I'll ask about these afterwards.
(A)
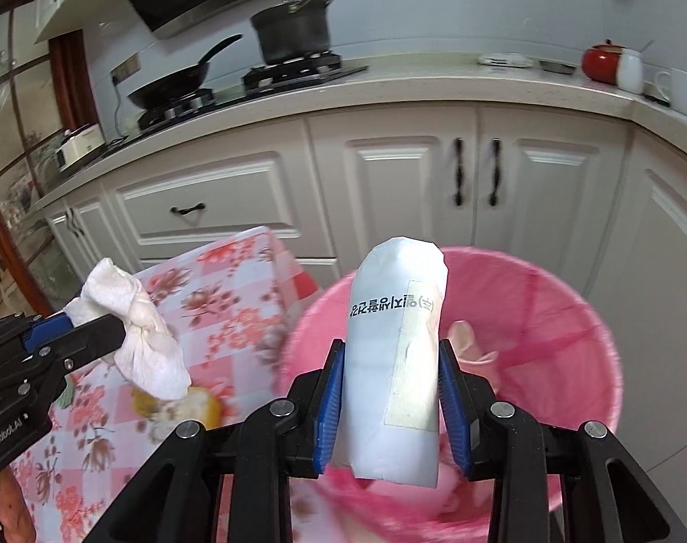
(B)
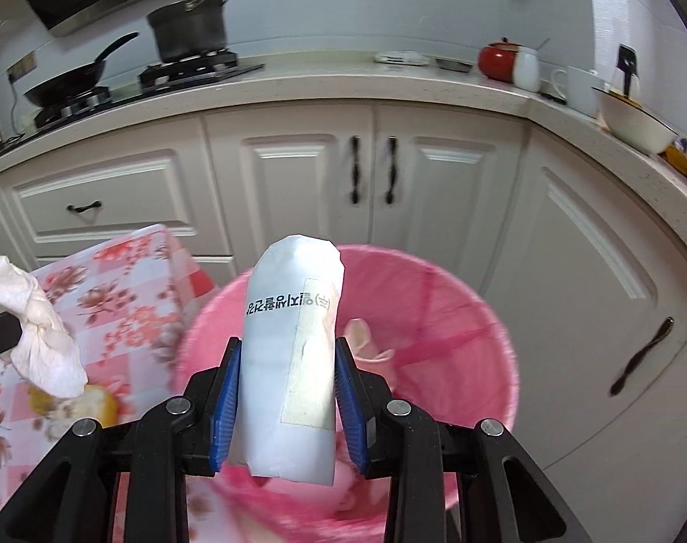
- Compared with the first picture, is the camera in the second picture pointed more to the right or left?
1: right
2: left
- 1
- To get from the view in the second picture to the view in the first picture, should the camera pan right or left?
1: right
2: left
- 2
